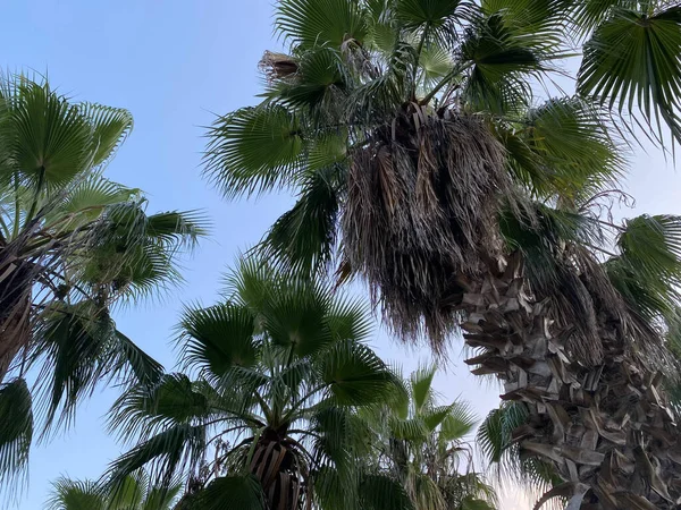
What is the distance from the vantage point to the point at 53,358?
5.61 metres

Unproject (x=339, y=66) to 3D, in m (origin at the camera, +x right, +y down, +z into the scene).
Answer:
(0.00, -1.52, 5.38)

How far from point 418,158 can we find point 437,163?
0.49 ft

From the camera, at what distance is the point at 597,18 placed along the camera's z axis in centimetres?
470

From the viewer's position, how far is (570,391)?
447 cm

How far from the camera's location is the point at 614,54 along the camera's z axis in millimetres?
3938

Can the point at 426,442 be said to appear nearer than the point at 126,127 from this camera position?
No

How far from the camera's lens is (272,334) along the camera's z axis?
668 centimetres

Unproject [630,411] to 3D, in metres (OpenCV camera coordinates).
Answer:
(1.98, 1.07, 4.58)

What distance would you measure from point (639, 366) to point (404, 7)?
3.31m

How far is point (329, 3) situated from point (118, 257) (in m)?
2.88

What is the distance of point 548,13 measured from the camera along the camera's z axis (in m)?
5.20

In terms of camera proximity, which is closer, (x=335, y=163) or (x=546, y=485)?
(x=335, y=163)

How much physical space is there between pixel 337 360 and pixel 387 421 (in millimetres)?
1635

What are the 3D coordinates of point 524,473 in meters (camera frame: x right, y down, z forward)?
(1.89, 2.23, 6.86)

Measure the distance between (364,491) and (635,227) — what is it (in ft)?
10.9

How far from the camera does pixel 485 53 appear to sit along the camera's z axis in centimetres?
530

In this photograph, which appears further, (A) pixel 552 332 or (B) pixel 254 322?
(B) pixel 254 322

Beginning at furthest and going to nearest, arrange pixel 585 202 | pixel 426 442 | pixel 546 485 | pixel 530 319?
pixel 426 442 → pixel 546 485 → pixel 585 202 → pixel 530 319

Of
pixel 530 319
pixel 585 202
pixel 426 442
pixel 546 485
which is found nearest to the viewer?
pixel 530 319

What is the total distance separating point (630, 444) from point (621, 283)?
1.86m

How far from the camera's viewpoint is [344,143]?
19.7ft

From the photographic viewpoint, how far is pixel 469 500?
860 centimetres
